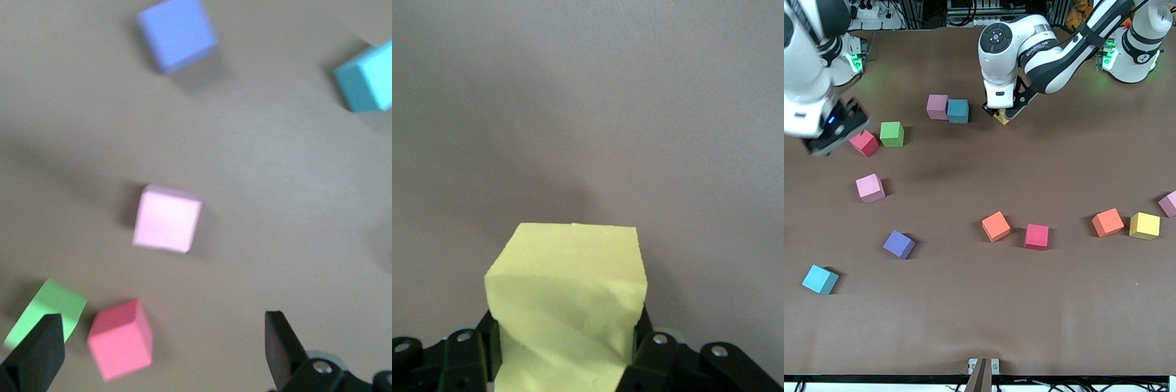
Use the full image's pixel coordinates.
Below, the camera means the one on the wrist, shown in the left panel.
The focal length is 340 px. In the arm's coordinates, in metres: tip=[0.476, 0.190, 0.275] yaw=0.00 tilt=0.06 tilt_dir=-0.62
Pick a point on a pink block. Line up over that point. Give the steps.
Pink block: at (167, 218)
Where the gripper would land: (165, 215)
Gap right in the image ≈ 0.001 m
Gap up in the image ≈ -0.004 m
Image right, in the arm's axes = (cos(yaw), sin(yaw)) = (cos(0.00), sin(0.00)) = (1.000, 0.000)
Image up, in the arm's axes = (-sin(yaw), cos(yaw)) = (0.000, 1.000)
Move = gap right · image right + gap up · image up = 0.001 · (1.000, 0.000) + (-0.004) · (0.000, 1.000) = (0.001, -0.004) m
New position = tip + move = (0.476, 0.190) + (0.001, -0.004) = (0.477, 0.186) m
Distance to move = √(0.001² + (-0.004)²) = 0.004 m
Already lined up (within 0.02 m)? 0.004 < 0.02, so yes
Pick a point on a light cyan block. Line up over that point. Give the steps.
Light cyan block: at (382, 73)
Where the gripper would land: (165, 215)
Gap right in the image ≈ 0.244 m
Gap up in the image ≈ 0.155 m
Image right, in the arm's axes = (cos(yaw), sin(yaw)) = (cos(0.00), sin(0.00)) = (1.000, 0.000)
Image up, in the arm's axes = (-sin(yaw), cos(yaw)) = (0.000, 1.000)
Move = gap right · image right + gap up · image up = 0.244 · (1.000, 0.000) + 0.155 · (0.000, 1.000) = (0.244, 0.155) m
New position = tip + move = (0.476, 0.190) + (0.244, 0.155) = (0.720, 0.345) m
Distance to move = √(0.244² + 0.155²) = 0.289 m
Already lined up (within 0.02 m)? 0.289 ≥ 0.02, so no
